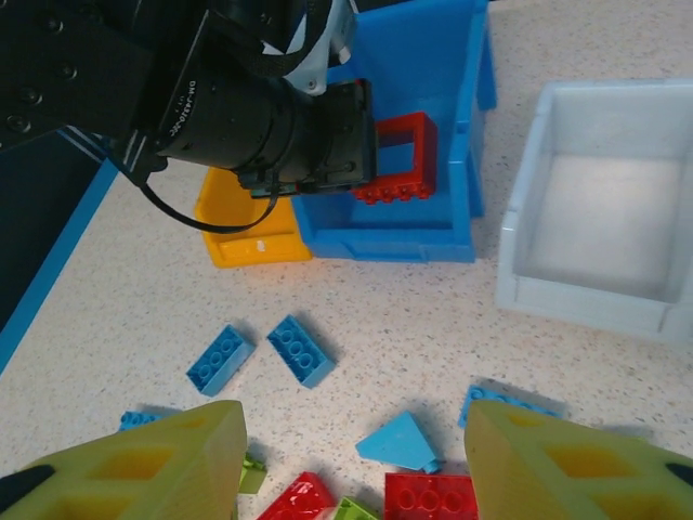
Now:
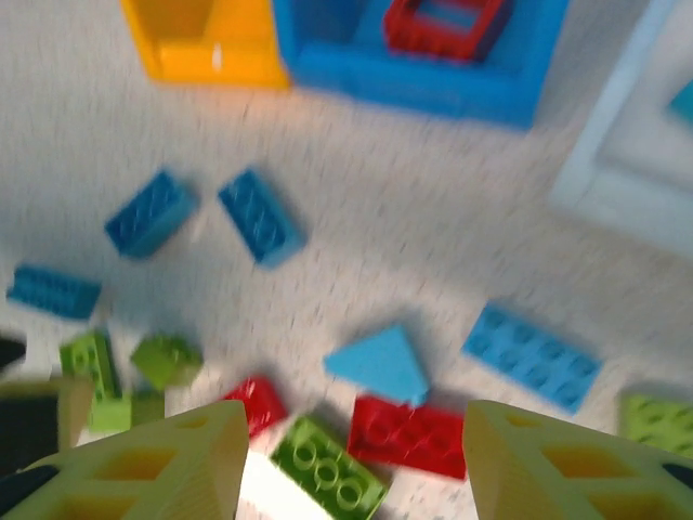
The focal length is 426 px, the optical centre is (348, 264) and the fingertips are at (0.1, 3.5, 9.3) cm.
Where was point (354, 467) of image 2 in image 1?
out of view
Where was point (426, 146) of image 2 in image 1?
[410, 283]
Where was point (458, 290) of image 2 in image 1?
[451, 381]
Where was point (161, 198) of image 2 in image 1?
[228, 346]
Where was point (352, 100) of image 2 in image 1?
[354, 260]
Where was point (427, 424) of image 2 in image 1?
[442, 487]
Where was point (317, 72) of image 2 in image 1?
[329, 245]
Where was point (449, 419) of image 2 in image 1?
[459, 481]
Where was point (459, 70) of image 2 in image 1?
[418, 229]
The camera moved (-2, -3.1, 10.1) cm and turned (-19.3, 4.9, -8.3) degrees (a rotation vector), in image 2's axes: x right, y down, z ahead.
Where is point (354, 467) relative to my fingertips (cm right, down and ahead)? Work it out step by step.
Same point in image 1: out of view, so can't triangulate
Estimated depth ~ 23.2 cm
Right of the camera ~ 0.4 cm
Down from the camera ~ 11.2 cm
From the fingertips = (right, down, depth) - fingertips = (0.4, 11.2, 23.2) - (0.1, 3.5, 9.3) = (0.3, 7.7, 13.9) cm
Between the fingers? no
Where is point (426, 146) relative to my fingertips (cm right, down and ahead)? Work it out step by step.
Same point in image 1: (410, 283)
Lens distortion: small
Without the rotation = (410, 283) rotated by (19.3, -4.9, 8.3) degrees = (382, 143)
Disparity in x = 382 - 426 = -44 px
Pixels from centre = 382 - 348 = 34 px
Depth = (focal length * move right - pixels from centre * move ahead) / disparity = (426 * (-2) - 34 * 10.1) / (-44) = (-852 - 343.4) / (-44) = -1195.4 / (-44) = 27.2 cm
Right of the camera = (x - centre x) * depth / focal length = (426 - 348) * 27.2 / 426 = 5.0 cm
Down from the camera = (y - centre y) * depth / focal length = (146 - 264) * 27.2 / 426 = -7.5 cm
From the fingertips = (right, down, depth) - fingertips = (5.0, -7.5, 27.2) - (0.1, 3.5, 9.3) = (4.9, -11.0, 17.9) cm
Between the fingers? no
